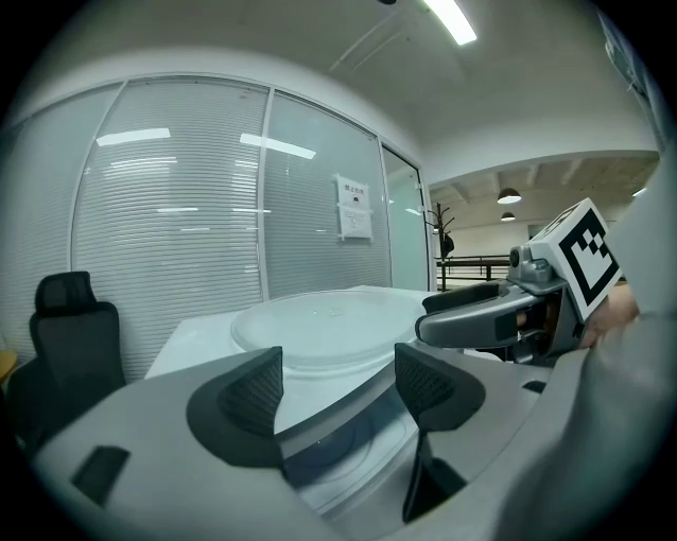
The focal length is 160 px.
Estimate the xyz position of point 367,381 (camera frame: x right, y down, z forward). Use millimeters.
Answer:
(20, 78, 98)

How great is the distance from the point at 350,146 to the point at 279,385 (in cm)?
149.8

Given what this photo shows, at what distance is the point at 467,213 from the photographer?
3121 millimetres

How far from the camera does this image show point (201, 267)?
0.600 meters

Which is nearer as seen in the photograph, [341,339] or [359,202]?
[341,339]

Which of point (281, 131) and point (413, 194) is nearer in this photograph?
point (281, 131)

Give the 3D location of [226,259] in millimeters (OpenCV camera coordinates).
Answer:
(-528, -52, 668)

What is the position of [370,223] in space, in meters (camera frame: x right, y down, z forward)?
(0.256, -0.374, 1.223)

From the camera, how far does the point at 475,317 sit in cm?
8.4

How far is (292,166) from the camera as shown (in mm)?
844

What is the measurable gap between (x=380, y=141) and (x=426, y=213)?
3.485 feet

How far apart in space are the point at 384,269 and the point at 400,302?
1108mm

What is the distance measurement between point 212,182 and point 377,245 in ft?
3.842

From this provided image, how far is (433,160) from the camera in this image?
1761mm

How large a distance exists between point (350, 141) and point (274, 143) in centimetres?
67.0

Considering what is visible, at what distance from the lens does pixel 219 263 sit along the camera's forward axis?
64.8 cm

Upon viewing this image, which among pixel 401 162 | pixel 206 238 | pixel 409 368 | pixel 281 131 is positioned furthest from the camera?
pixel 401 162

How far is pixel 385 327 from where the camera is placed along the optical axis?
0.177m

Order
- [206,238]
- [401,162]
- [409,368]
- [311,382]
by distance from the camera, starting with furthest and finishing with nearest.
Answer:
[401,162]
[206,238]
[311,382]
[409,368]

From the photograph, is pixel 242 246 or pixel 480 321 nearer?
pixel 480 321

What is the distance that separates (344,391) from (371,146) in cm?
173.0

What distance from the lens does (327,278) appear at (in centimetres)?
100.7

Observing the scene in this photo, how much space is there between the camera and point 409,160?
1650mm
